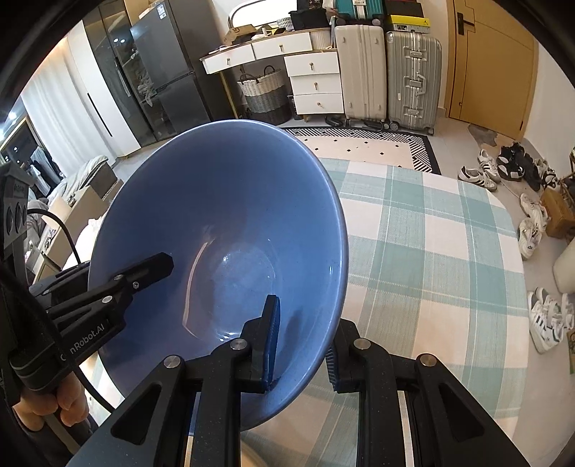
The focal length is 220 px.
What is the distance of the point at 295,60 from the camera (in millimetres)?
964

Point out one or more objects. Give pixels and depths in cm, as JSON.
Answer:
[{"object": "checked cloth", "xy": [431, 252], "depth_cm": 25.9}, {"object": "blue bowl", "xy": [223, 216], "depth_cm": 15.3}]

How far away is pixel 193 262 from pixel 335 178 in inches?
11.52

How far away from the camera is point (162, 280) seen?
0.144 m

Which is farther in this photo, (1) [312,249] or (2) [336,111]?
(2) [336,111]

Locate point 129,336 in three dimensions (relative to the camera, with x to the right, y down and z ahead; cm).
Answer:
(-11.4, 6.0, 10.7)

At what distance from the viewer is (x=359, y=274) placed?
264mm

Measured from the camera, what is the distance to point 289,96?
1.274m

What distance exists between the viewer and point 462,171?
806mm

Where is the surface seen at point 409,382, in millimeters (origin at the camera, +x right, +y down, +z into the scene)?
(40, 48, 60)

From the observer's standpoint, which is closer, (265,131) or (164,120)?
(265,131)

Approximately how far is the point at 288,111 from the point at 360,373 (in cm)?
173.5

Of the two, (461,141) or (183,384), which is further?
(461,141)

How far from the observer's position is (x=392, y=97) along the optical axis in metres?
1.010

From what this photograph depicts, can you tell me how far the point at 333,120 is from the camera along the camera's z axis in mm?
1287

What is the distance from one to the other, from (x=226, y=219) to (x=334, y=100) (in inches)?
55.09

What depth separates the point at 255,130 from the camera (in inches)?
4.14

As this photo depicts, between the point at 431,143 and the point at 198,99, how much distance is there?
1682 millimetres
